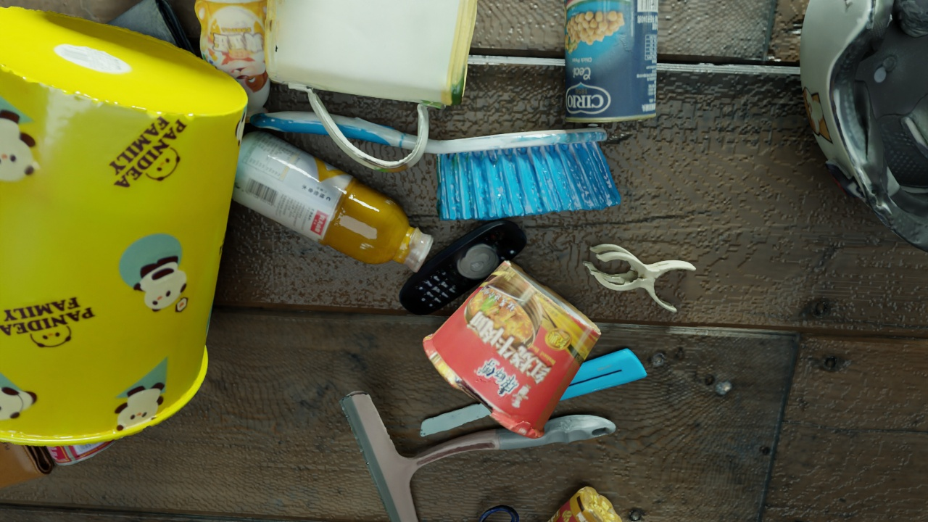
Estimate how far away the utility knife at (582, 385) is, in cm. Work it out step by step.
Edge pixels: (421, 424), (640, 360)
Actual span across the line of sight ≈ 23.1 cm
Span in pixels = √((640 - 421)² + (424 - 360)²) = 228 px
Focal length ≈ 670 px
Depth = focal length · actual span / span in pixels = 670 · 23.1 / 228 = 67.9 cm
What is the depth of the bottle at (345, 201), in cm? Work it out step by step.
Edge pixels: (238, 160), (428, 255)
Actual span across the line of sight ≈ 19.0 cm
Span in pixels = √((428 - 238)² + (255 - 160)²) = 212 px
Depth = focal length · actual span / span in pixels = 670 · 19.0 / 212 = 60.0 cm
